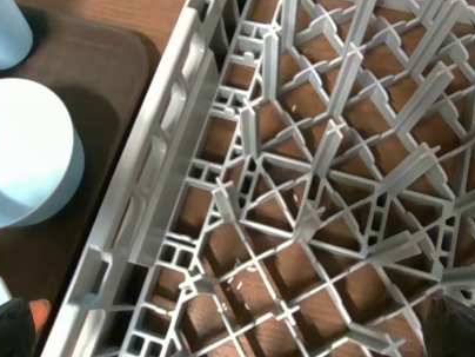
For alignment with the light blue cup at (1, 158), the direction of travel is left.
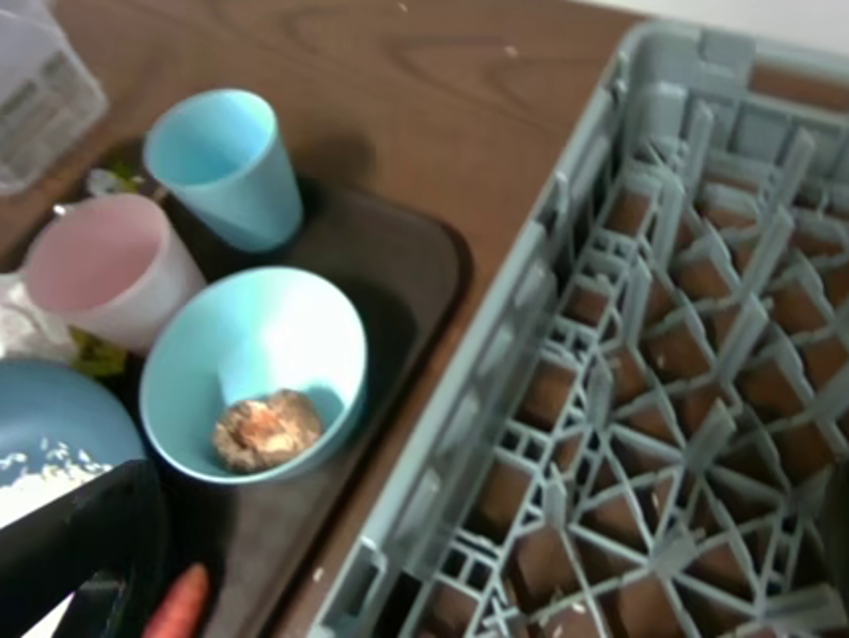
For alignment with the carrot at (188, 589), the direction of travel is left.
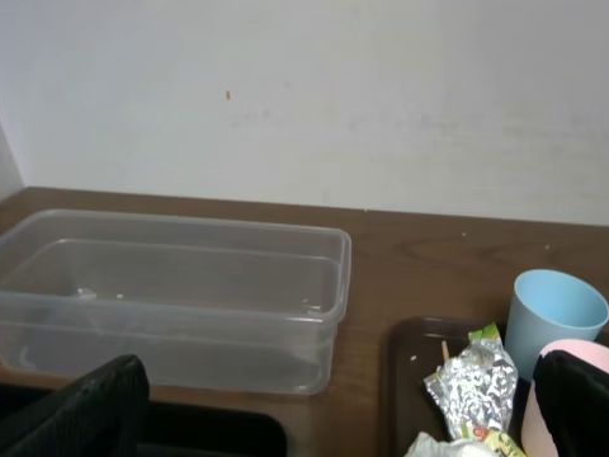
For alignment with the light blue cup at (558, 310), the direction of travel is right.
